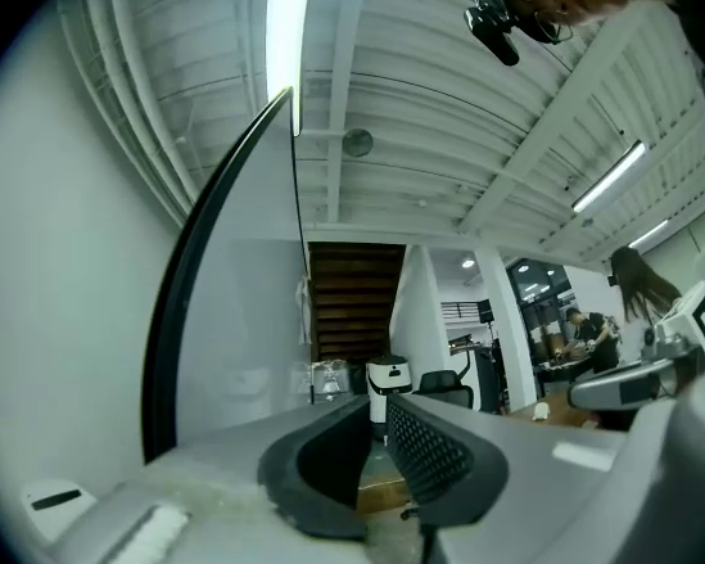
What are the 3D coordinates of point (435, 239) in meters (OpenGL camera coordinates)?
(0.990, 0.518, -2.176)

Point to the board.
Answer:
[240,337]

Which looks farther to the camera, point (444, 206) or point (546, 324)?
point (546, 324)

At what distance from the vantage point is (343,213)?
2091 mm

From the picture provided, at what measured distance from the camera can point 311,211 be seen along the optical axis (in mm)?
2124

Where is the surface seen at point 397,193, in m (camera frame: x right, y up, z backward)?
(0.451, 0.922, -1.885)

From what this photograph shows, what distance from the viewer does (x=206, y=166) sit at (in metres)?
1.456

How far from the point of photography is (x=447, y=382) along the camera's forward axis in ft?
4.423

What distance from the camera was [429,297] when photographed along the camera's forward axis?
6.756 ft

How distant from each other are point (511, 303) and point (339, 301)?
2274 mm

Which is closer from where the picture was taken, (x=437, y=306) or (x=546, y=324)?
(x=437, y=306)

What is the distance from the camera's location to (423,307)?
2.187m

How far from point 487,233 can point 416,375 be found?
2150 mm

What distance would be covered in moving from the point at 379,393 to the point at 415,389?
0.499 meters

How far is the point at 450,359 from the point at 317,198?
215.5 cm

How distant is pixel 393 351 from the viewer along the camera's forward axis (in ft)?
10.136

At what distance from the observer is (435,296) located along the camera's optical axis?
6.651ft
